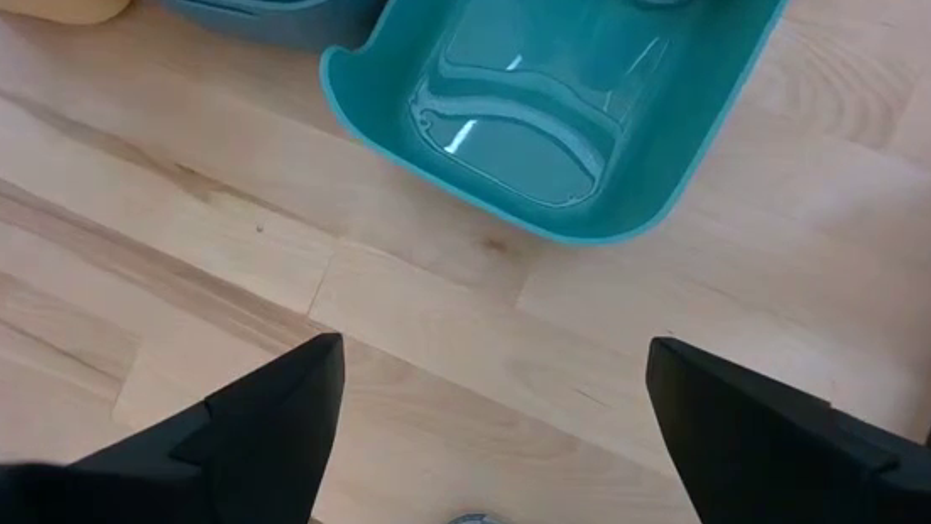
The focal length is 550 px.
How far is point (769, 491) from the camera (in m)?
0.07
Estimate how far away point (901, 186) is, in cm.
26.5
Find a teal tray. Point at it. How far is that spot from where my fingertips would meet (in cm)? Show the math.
Where the fingertips would meet: pixel (499, 350), depth ≈ 10.9 cm
Teal tray: pixel (543, 92), depth ≈ 28.0 cm
Ahead = object depth - fingertip depth = 28.0 - 10.9 = 17.1 cm
Right of the fingertips ≈ 3.9 cm
Down from the fingertips ≈ -10.3 cm
Distance = √(ahead² + right² + down²) = √(17.1² + 3.9² + (-10.3)²) = 20.3 cm
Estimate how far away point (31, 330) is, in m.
0.30
